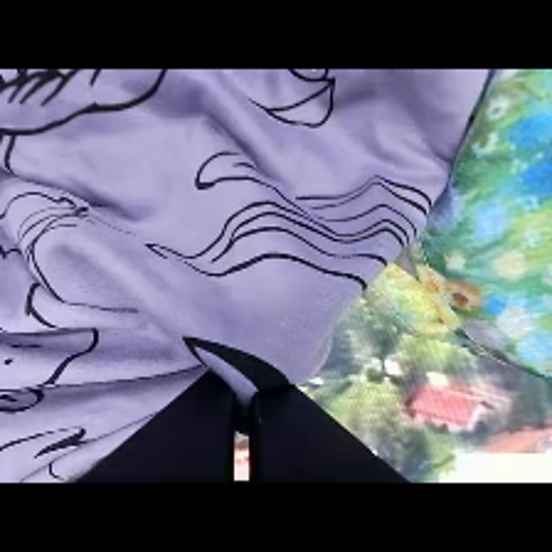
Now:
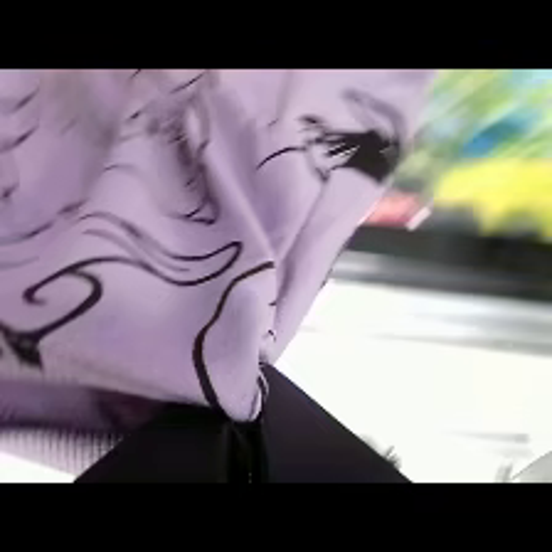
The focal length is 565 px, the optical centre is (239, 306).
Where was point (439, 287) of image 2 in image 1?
out of view
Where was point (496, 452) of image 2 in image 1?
out of view
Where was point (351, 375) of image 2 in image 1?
out of view
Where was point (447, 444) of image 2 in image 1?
out of view
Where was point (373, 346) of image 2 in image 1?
out of view
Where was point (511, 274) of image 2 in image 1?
out of view
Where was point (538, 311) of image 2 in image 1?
out of view
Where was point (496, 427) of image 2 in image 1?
out of view
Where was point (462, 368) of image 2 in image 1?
out of view
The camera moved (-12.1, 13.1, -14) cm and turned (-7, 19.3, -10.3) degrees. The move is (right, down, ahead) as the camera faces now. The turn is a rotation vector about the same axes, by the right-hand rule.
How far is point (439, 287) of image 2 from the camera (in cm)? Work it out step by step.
In image 1: out of view, so can't triangulate
Depth by eye ≈ 44.8 cm
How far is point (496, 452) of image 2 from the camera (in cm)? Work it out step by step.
In image 1: out of view, so can't triangulate
Depth by eye ≈ 49.8 cm
